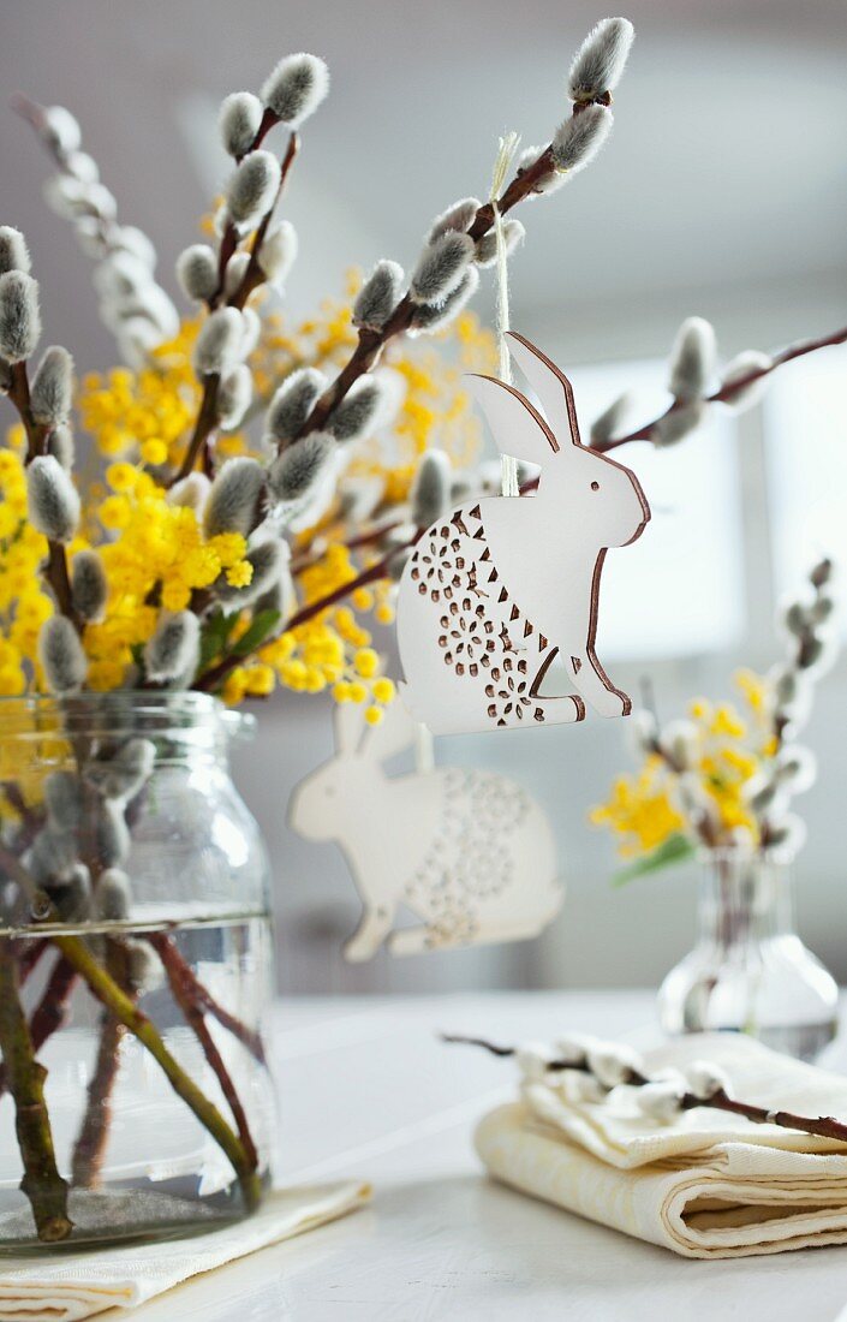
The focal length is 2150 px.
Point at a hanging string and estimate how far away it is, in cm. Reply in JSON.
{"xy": [502, 287], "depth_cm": 53.5}
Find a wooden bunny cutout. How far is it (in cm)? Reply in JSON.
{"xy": [519, 571], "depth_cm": 52.6}
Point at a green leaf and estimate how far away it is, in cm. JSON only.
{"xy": [656, 859], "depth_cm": 85.8}
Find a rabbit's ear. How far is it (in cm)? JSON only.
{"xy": [547, 386], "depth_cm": 51.9}
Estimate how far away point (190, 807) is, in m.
0.585
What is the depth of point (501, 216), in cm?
53.6
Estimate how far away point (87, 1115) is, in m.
0.543
